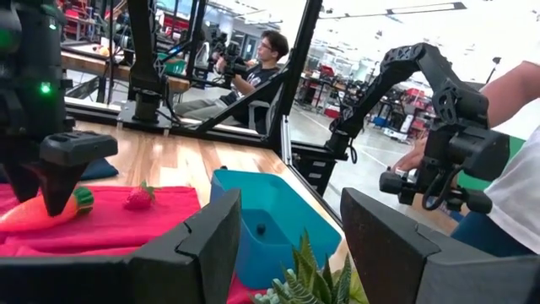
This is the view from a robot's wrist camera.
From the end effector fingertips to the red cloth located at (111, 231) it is three hundred eight millimetres.
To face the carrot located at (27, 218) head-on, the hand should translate two hundred seventy-seven millimetres left and one hundred eleven millimetres down.
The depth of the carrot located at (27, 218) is two hundred ninety-five millimetres.
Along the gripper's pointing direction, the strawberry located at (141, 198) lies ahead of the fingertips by two hundred fifty-one millimetres.
